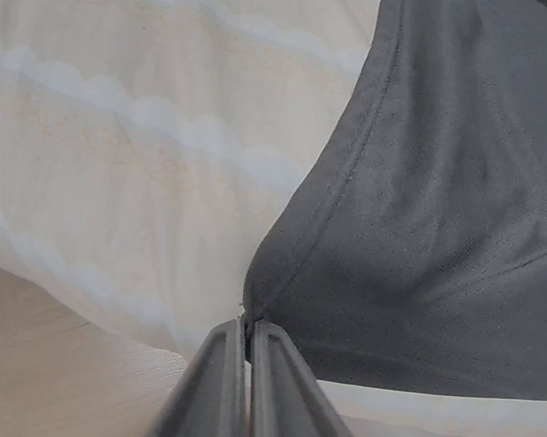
From where the picture was taken, the surface at (x=406, y=119) is about 0.14 m away.
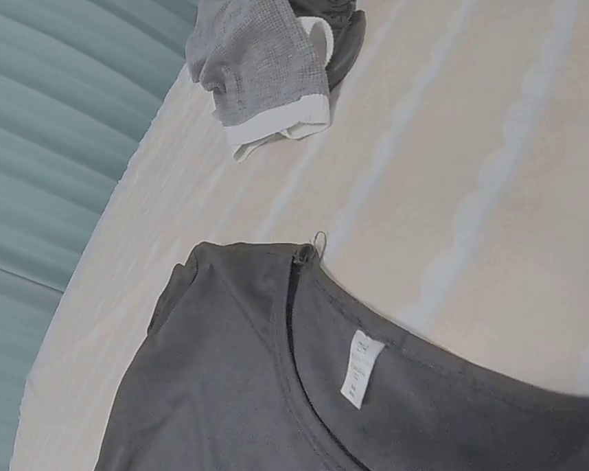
From where the picture was taken, the surface at (x=242, y=77) is about 0.35 m away.
